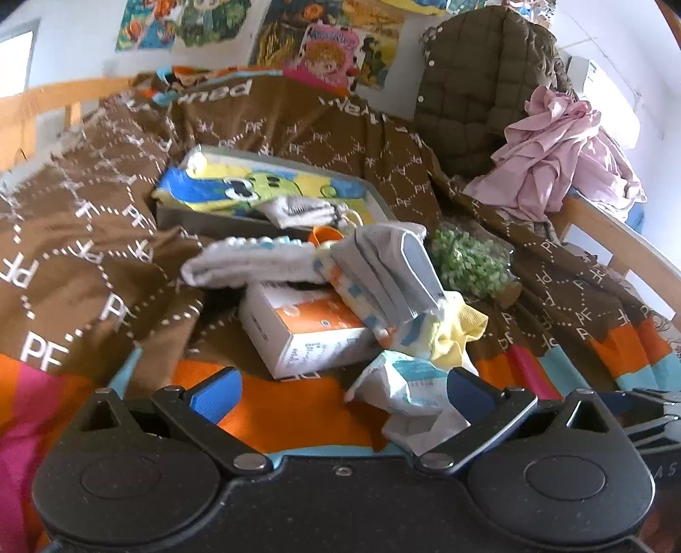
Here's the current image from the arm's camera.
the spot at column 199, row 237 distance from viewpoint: 350 mm.
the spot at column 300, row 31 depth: 854 mm.
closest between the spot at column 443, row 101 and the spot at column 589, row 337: The spot at column 589, row 337.
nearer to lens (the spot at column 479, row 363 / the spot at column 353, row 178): The spot at column 479, row 363.
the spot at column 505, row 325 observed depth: 380 mm.
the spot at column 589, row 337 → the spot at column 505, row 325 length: 122 mm.
